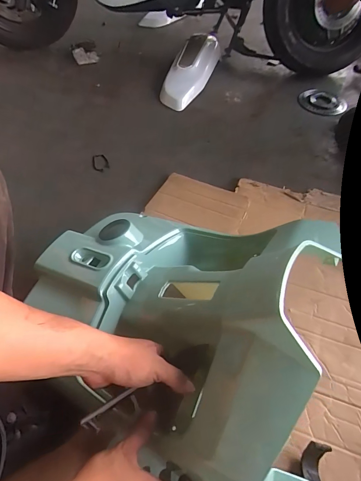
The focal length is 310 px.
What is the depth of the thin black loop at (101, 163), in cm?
91.2
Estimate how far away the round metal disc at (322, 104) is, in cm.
114.5
